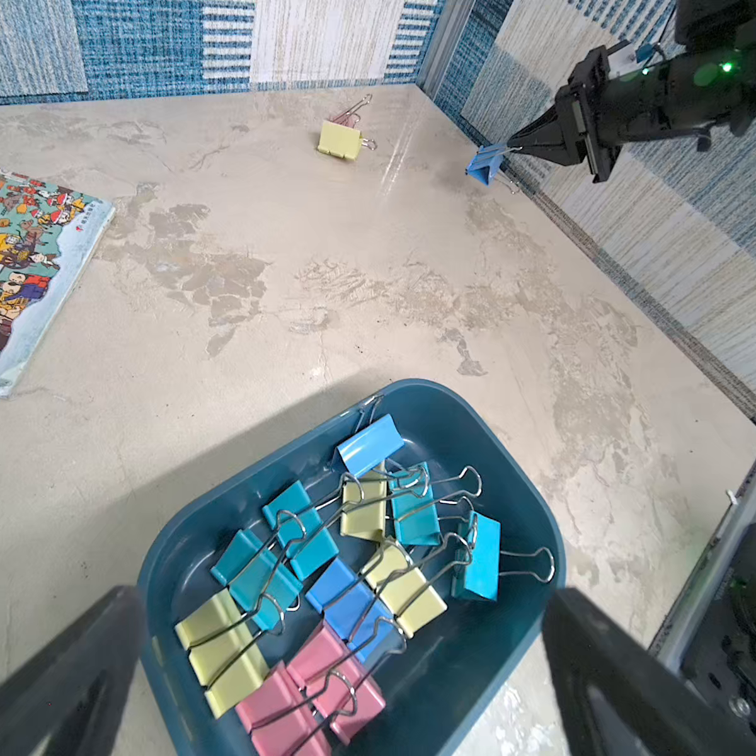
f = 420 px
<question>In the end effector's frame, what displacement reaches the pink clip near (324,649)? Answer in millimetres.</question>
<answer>Move the gripper 14 mm left, 157 mm down and 85 mm forward.</answer>
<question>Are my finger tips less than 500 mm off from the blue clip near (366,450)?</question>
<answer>Yes.</answer>
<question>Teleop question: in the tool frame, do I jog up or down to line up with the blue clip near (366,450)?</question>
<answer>In the gripper's own frame, the vertical direction toward the blue clip near (366,450) is down.</answer>
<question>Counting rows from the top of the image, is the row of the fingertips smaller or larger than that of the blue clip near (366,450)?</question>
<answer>The row number is larger for the fingertips.</answer>
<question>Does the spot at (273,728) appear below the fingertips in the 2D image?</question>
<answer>Yes.</answer>
